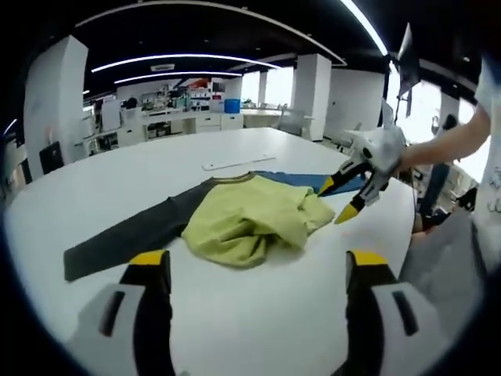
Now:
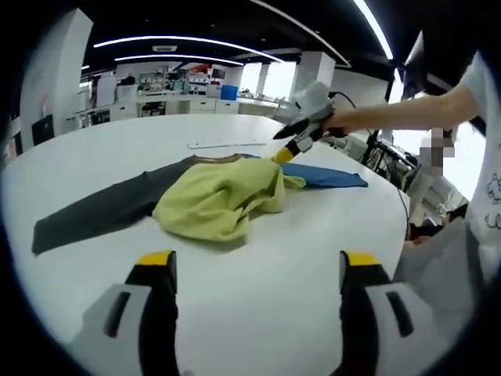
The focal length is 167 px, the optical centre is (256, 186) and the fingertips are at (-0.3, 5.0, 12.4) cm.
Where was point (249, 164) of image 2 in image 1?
[264, 181]
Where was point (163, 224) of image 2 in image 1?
[193, 246]
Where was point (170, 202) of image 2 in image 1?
[197, 224]
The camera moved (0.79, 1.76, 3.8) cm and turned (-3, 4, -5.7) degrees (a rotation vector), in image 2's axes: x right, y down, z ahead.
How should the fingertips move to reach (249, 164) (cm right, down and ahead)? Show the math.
In image 1: (264, 181)
Lens distortion: small
Corrected for the turn = (264, 181) rotated by (3, -4, 5.7) degrees = (253, 172)
Disparity in y = 172 - 164 = 8 px, too small to triangulate
Depth ≈ 28.9 cm
Right of the camera = (x - centre x) × depth / focal length = (249 - 256) × 28.9 / 167 = -1.2 cm
Down from the camera = (y - centre y) × depth / focal length = (164 - 186) × 28.9 / 167 = -3.8 cm
From the fingertips = (right, down, depth) - fingertips = (-1.2, -3.8, 28.9) - (-0.3, 5.0, 12.4) = (-0.9, -8.8, 16.5) cm
Would the fingertips close on that exact spot? no
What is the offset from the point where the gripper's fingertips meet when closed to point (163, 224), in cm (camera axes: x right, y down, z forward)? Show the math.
In image 1: (193, 246)
Lens distortion: too large to triangulate
Depth ≈ 20.8 cm
Right of the camera ≈ -13.3 cm
Down from the camera ≈ 5.5 cm
From the fingertips = (right, down, depth) - fingertips = (-13.3, 5.5, 20.8) - (-0.3, 5.0, 12.4) = (-13.0, 0.5, 8.4) cm
Would the fingertips close on that exact spot? no
